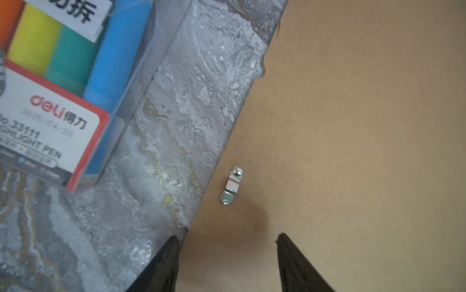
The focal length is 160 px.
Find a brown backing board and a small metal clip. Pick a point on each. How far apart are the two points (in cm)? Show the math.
Brown backing board: pixel (347, 144), depth ≈ 12.0 cm
Small metal clip: pixel (235, 177), depth ≈ 10.6 cm
Difference in the image plane ≈ 8.6 cm
Depth difference = 12.0 - 10.6 = 1.4 cm
Straight-line distance = √(difference in the image plane² + depth difference²) = √(8.6² + 1.4²) = 8.7 cm
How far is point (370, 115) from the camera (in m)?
0.124
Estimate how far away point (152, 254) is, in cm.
9.8
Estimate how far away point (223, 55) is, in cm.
10.7
